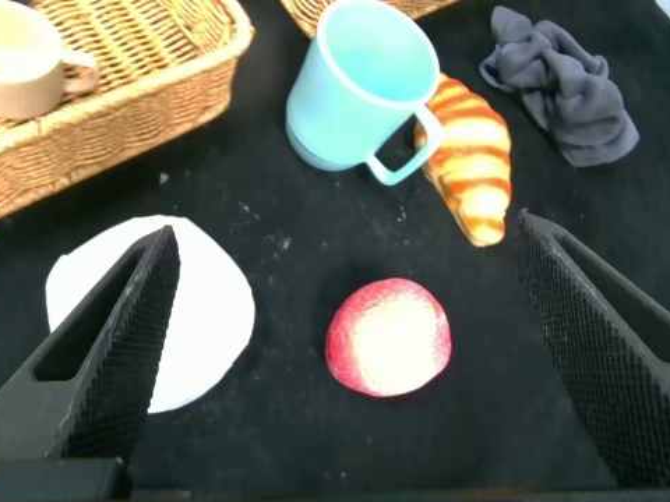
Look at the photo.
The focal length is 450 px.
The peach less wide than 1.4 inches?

Nope

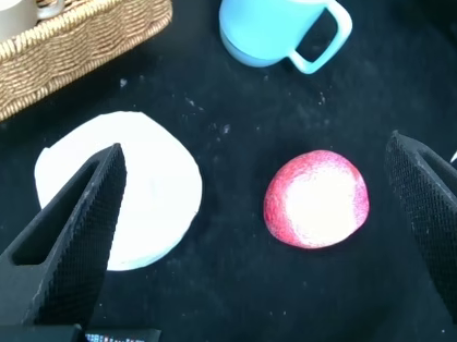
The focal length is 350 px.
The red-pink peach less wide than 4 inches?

Yep

